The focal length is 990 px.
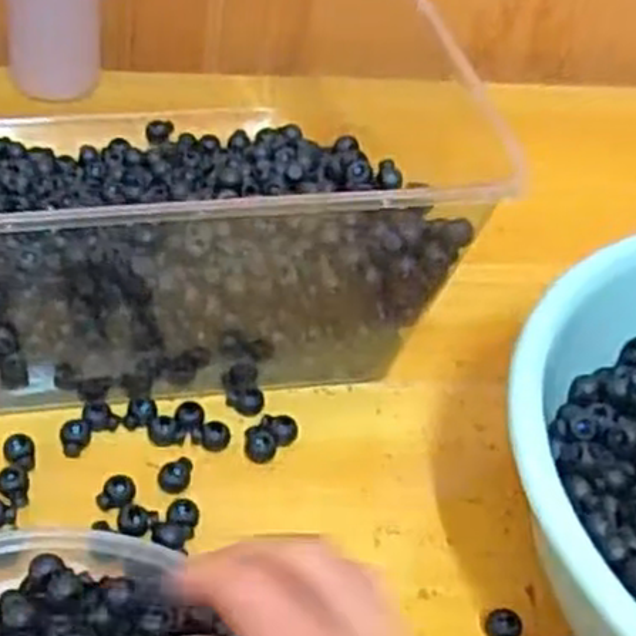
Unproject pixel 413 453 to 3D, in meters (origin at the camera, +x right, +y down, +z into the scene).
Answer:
(0.048, 0.071, 0.523)

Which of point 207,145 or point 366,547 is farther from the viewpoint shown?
point 207,145

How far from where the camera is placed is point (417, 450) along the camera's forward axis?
52.5 centimetres

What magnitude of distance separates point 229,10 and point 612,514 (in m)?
0.462

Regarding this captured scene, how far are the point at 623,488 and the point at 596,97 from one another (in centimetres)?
34.2

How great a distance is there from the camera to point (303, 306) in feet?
1.585

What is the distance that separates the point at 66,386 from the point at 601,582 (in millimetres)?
267

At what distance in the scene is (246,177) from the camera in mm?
586

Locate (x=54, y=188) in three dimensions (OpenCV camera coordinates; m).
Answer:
(-0.153, -0.075, 0.567)

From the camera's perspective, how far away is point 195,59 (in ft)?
2.494

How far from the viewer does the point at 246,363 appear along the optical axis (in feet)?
1.709

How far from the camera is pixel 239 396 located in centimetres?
51.7

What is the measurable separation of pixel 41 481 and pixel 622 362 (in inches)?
11.86

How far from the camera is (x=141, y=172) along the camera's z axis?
62.5 centimetres

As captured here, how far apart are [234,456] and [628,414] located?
0.189m

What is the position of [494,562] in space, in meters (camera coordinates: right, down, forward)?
(0.083, 0.118, 0.483)

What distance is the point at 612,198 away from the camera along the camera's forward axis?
742 mm

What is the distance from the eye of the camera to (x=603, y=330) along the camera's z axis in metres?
0.522

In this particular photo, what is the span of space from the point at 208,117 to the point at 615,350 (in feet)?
1.045
